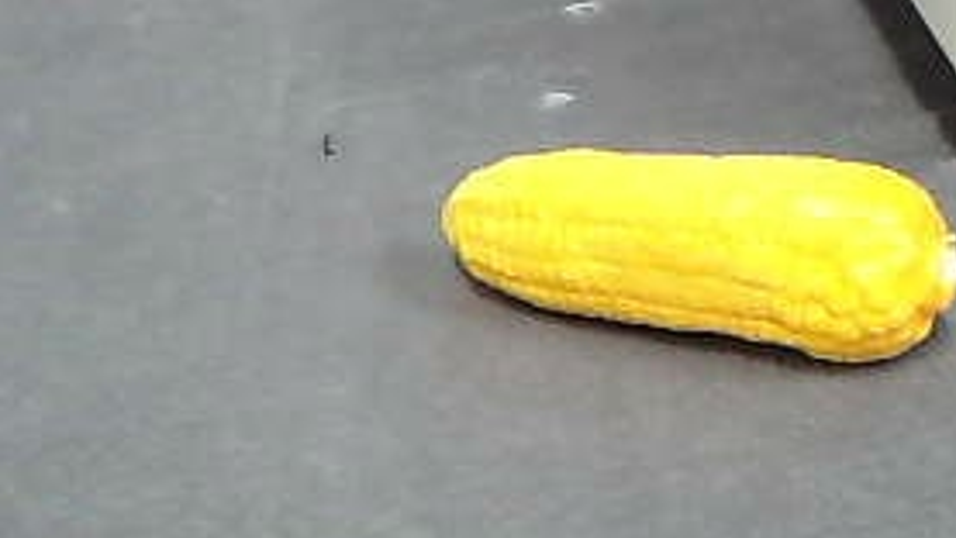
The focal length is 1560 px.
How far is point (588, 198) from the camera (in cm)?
38.4
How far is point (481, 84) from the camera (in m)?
0.539
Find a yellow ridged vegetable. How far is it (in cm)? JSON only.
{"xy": [826, 260], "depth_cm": 35.0}
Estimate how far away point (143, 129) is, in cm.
53.8
